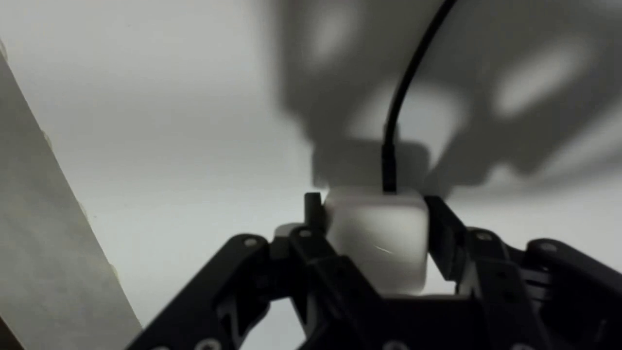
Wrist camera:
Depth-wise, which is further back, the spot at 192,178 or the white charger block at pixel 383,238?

spot at 192,178

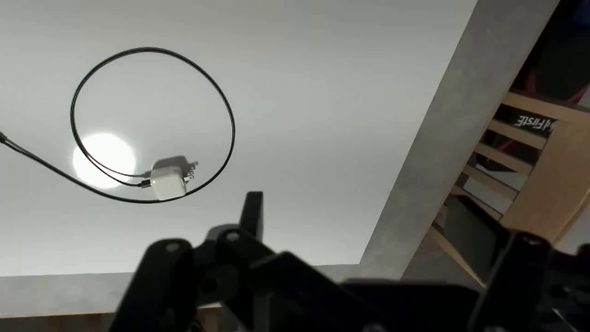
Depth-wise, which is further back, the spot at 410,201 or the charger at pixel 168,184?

spot at 410,201

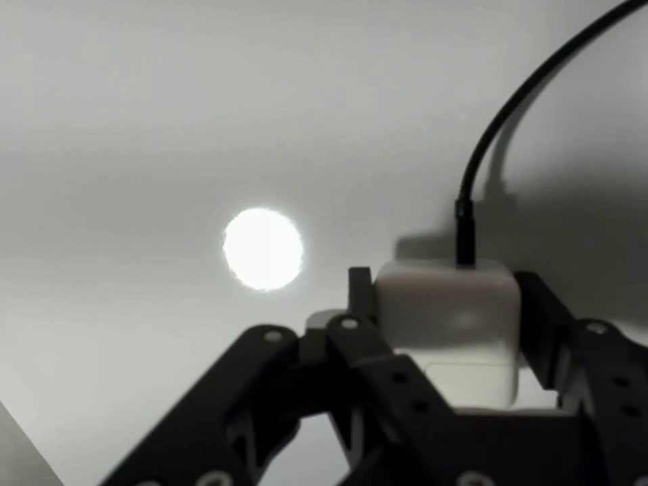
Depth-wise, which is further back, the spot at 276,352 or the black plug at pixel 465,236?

black plug at pixel 465,236

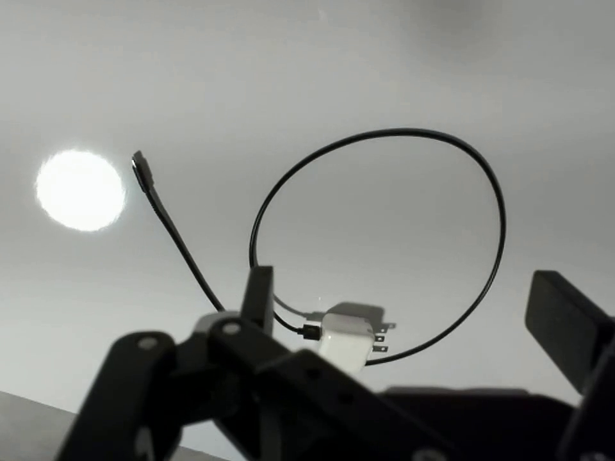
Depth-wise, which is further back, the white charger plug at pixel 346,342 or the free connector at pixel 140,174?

white charger plug

